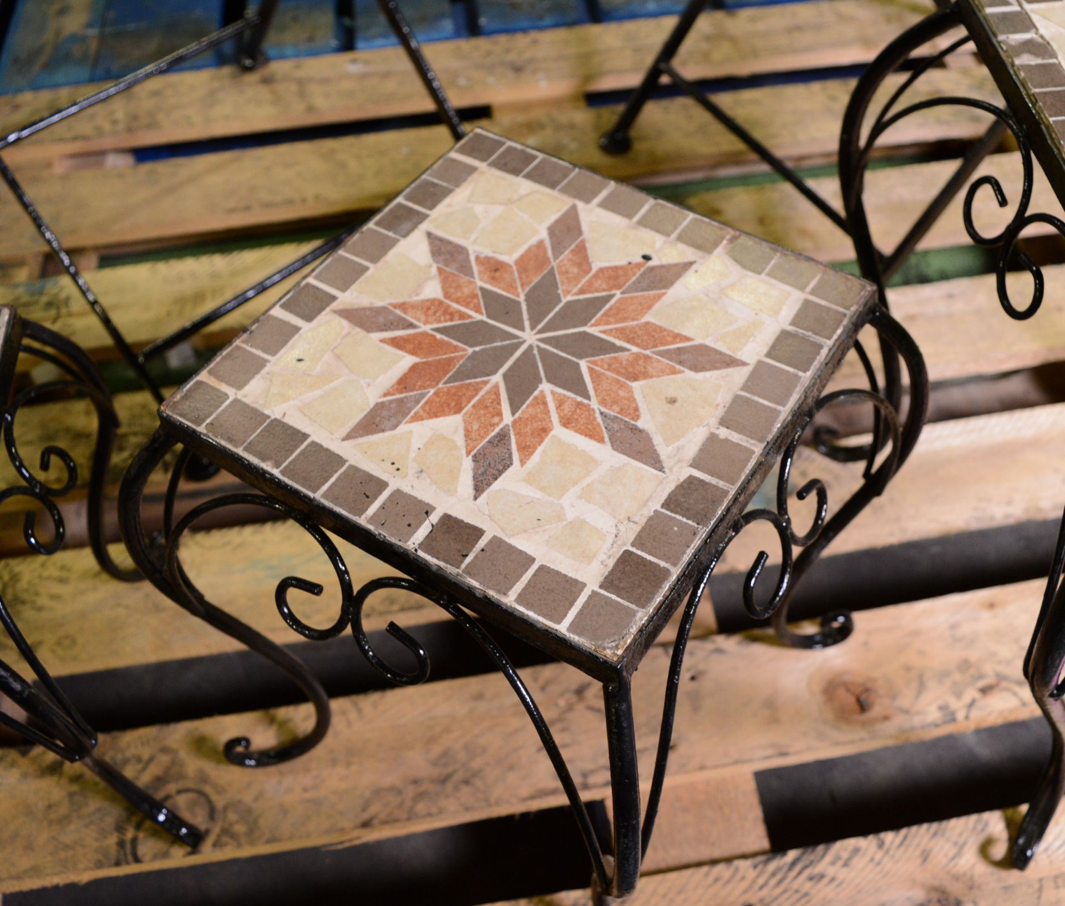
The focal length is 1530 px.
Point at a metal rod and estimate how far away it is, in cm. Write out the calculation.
Pixel: (239, 298)
Edges: (140, 358), (353, 230)
Span in the image = sqrt((353 - 140)^2 + (358 - 230)^2) = 249 px
Real span: about 17.9 cm
Distance = focal length * real span / span in the image = 1530 * 17.9 / 249 = 110.0 cm
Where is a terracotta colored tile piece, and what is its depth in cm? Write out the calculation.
Pixel: (447, 400)
Edges: (407, 420), (487, 382)
Span in the image = sqrt((487 - 407)^2 + (420 - 382)^2) = 89 px
Real span: about 4.6 cm
Distance = focal length * real span / span in the image = 1530 * 4.6 / 89 = 79.1 cm
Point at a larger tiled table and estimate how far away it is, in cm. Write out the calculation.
Pixel: (533, 403)
Edges: (166, 403), (811, 403)
Span in the image = 811 - 166 = 645 px
Real span: about 33.7 cm
Distance = focal length * real span / span in the image = 1530 * 33.7 / 645 = 79.9 cm
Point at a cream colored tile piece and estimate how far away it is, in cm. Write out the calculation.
Pixel: (679, 405)
Edges: (648, 411), (720, 392)
Span in the image = sqrt((720 - 648)^2 + (411 - 392)^2) = 74 px
Real span: about 3.9 cm
Distance = focal length * real span / span in the image = 1530 * 3.9 / 74 = 80.6 cm
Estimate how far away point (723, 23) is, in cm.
145.2
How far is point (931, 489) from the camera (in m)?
1.112
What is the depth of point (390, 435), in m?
0.787
